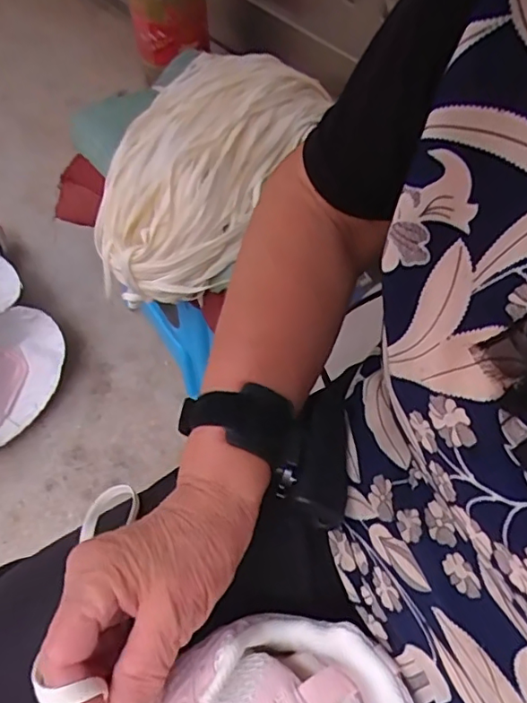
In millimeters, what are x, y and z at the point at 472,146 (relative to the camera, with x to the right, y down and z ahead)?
(82, -80, 222)

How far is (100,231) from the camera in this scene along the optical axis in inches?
24.50

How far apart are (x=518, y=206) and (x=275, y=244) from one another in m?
0.13

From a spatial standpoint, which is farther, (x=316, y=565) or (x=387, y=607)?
(x=316, y=565)

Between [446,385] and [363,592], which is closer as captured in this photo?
[446,385]

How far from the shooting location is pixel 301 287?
0.32 metres

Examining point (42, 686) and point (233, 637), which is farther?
point (233, 637)

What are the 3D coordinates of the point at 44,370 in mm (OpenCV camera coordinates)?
(-323, 28, 833)

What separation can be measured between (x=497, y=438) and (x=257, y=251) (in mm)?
161

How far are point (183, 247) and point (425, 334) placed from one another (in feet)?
1.22

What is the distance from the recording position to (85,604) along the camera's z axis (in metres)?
0.24

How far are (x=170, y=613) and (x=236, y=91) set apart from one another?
58.3 cm

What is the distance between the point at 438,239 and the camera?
0.784 ft

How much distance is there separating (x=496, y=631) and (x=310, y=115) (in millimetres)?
575

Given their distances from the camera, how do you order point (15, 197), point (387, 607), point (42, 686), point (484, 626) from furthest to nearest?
point (15, 197), point (387, 607), point (484, 626), point (42, 686)

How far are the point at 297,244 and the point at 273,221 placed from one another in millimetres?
22

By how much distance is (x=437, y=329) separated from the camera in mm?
243

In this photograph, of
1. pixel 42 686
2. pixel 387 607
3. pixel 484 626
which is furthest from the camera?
pixel 387 607

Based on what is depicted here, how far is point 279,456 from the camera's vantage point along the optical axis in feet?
1.01

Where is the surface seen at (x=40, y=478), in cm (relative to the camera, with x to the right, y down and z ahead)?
(-31.2, 17.8, 79.2)

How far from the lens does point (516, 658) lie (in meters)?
0.25

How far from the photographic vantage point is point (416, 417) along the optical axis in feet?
0.84

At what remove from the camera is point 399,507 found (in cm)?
29.1
